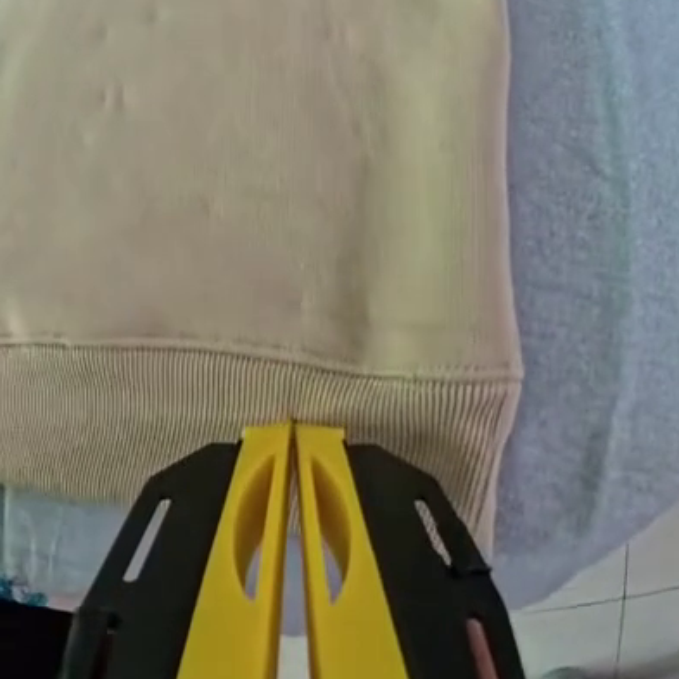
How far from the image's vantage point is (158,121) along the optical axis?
180mm

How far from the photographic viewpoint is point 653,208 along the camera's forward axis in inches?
6.48

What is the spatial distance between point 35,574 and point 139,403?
3.86 inches

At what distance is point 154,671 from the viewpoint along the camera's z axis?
0.177 ft

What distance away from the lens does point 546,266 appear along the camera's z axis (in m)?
0.166

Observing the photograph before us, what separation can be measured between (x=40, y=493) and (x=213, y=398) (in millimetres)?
91

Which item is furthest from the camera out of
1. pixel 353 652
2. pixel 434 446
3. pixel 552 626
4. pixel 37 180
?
pixel 552 626

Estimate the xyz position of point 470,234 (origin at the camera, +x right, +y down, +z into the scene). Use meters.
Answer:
(0.042, -0.034, 0.152)

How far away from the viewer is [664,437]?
6.19 inches

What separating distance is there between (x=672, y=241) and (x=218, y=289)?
17.2 centimetres

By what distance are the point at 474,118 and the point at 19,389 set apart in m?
0.200

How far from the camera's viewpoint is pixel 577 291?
0.538 feet

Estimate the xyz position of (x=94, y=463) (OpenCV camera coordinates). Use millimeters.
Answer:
(-96, 45, 167)

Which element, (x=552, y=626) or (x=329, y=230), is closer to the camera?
(x=329, y=230)

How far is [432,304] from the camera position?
15.2 cm

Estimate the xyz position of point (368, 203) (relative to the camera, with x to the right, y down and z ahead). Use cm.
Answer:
(1.0, -4.7, 16.6)

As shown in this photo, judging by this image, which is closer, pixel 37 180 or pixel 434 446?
pixel 434 446

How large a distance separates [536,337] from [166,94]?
17.1cm

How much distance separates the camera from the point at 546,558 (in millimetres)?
158

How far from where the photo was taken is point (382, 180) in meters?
0.165

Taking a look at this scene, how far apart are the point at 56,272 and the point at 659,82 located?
0.856 feet

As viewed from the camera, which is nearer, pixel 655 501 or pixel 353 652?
pixel 353 652

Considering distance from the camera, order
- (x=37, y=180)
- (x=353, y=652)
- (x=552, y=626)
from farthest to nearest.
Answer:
1. (x=552, y=626)
2. (x=37, y=180)
3. (x=353, y=652)
